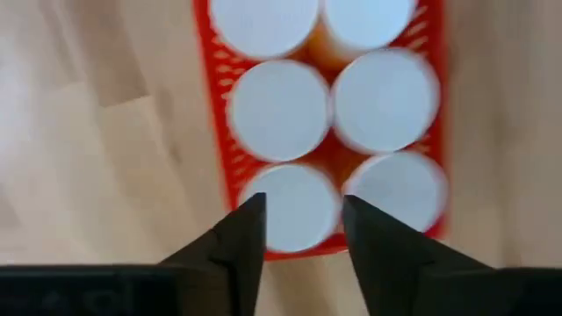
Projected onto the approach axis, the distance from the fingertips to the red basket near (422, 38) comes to fifty-four millimetres.
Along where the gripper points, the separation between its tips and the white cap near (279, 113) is twenty-eight millimetres.
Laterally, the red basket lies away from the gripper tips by fifty-eight millimetres to the right.
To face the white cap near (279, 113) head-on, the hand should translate twelve millimetres to the left and thirty-two millimetres up.
